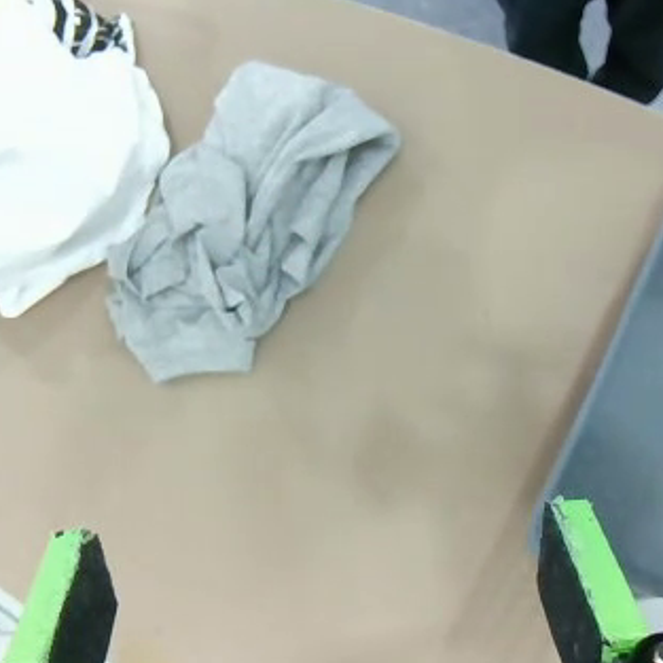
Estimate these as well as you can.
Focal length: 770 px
[request] Measure the grey garment at (253,210) for me, longest side.
[reply] I'd put the grey garment at (253,210) at 10 inches.
